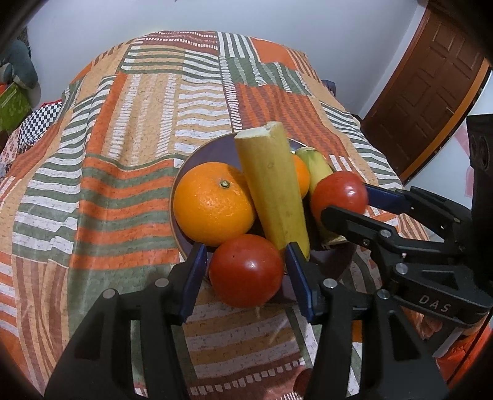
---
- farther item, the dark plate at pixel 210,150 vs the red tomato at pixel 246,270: The dark plate
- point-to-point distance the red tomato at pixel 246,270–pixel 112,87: 304 mm
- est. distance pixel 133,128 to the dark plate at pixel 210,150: 115 mm
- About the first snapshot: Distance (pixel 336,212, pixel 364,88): 2122 mm
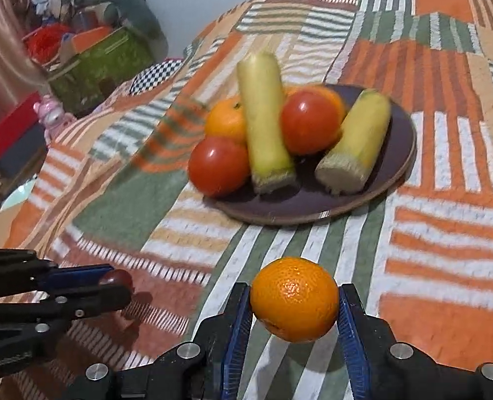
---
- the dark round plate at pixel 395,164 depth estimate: 205 mm
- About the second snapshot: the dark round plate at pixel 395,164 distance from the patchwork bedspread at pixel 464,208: 61 mm
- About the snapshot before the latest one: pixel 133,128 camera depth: 203 mm
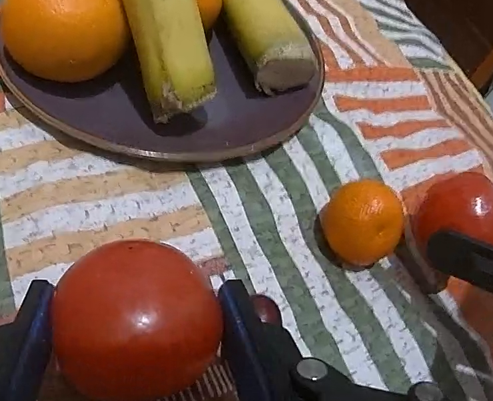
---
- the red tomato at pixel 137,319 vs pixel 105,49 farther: Pixel 105,49
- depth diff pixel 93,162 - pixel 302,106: -47 mm
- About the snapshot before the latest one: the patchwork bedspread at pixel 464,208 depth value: 173 mm
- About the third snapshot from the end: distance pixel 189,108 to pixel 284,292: 260 mm
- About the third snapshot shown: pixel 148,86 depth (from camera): 174 mm
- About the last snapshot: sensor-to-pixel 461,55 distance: 1762 mm
